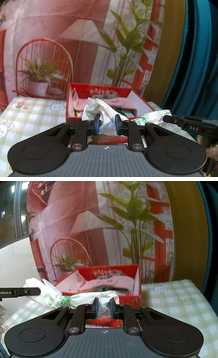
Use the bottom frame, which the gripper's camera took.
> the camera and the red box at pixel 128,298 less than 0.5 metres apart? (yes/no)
yes
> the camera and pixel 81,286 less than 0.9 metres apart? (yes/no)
yes
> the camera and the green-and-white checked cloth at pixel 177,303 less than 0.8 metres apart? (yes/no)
yes
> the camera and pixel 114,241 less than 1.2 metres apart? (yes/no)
yes
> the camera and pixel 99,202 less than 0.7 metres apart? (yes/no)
yes
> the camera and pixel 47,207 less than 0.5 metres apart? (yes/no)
no
